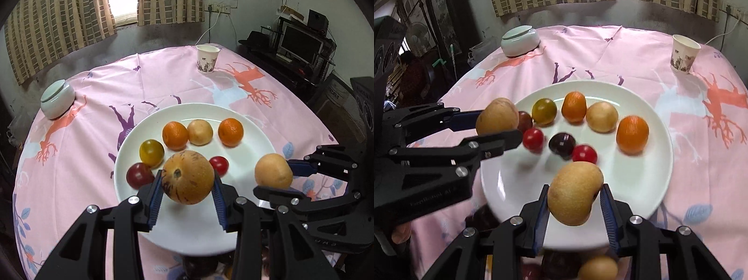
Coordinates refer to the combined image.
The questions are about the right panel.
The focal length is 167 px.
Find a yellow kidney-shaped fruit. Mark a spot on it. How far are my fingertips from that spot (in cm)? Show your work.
Where the fingertips would meet: pixel (578, 192), depth ≈ 12.9 cm
Yellow kidney-shaped fruit: pixel (575, 192), depth ≈ 9.2 cm
Forward = object depth - fingertip depth = 9.2 - 12.9 = -3.7 cm
Right of the fingertips ≈ -0.2 cm
Down from the fingertips ≈ -1.1 cm
Straight-line distance = sqrt(forward^2 + right^2 + down^2) = sqrt((-3.7)^2 + (-0.2)^2 + (-1.1)^2) = 3.9 cm
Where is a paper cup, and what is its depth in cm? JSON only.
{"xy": [684, 53], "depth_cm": 26.3}
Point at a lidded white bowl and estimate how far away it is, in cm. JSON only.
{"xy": [519, 40], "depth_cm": 43.1}
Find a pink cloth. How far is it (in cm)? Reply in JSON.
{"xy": [714, 160], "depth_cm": 18.7}
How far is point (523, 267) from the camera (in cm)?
13.5
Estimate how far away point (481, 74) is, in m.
0.445
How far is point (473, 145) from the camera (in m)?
0.093
